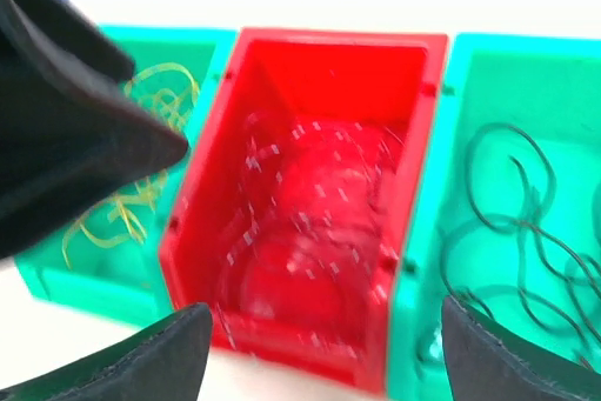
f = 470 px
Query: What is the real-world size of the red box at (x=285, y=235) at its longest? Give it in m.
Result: 0.177 metres
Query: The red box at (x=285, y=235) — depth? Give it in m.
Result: 0.298 metres
